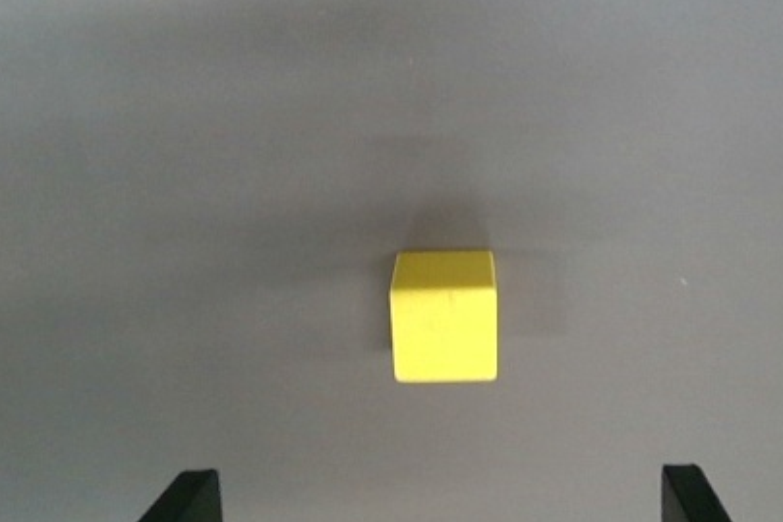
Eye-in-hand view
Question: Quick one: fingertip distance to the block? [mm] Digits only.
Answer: 184

